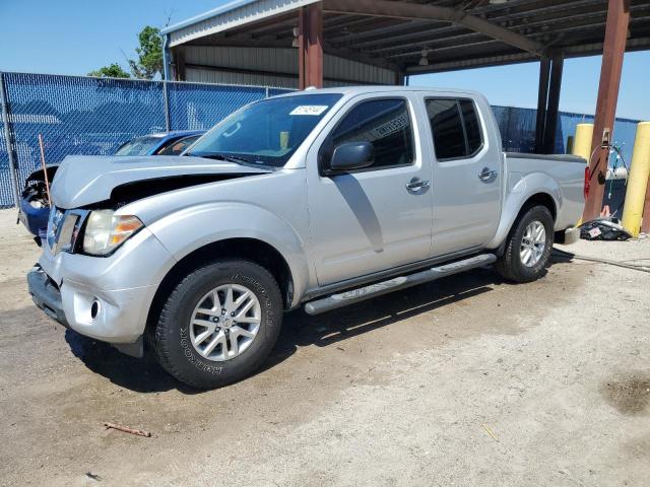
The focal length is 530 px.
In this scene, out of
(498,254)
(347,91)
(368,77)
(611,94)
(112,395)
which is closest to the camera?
(112,395)

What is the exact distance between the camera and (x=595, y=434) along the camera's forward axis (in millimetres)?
2926

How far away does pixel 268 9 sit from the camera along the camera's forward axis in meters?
12.8

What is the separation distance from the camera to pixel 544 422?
3.04 meters

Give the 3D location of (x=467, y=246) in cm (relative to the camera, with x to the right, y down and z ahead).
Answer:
(135, 2, 498)

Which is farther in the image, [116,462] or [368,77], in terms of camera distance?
[368,77]

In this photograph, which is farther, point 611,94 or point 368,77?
point 368,77

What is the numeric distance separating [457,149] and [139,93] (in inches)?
353

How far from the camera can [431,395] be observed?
334cm

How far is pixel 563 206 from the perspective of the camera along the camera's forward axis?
19.3ft

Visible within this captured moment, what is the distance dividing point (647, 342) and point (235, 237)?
3344 millimetres

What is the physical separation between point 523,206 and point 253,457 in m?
3.95

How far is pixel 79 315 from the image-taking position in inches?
122

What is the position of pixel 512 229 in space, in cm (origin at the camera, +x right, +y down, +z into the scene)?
(192, -14, 541)

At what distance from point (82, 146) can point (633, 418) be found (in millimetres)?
10897

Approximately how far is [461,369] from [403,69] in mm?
23731

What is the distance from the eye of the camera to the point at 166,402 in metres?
3.28

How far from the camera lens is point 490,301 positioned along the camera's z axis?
203 inches

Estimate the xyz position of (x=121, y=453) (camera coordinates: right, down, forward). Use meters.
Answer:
(-1.07, 1.10, 2.77)

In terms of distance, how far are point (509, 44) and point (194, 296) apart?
17781mm

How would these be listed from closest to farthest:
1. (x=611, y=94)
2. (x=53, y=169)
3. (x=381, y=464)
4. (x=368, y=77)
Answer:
1. (x=381, y=464)
2. (x=53, y=169)
3. (x=611, y=94)
4. (x=368, y=77)

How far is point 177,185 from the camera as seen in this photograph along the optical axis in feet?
10.7
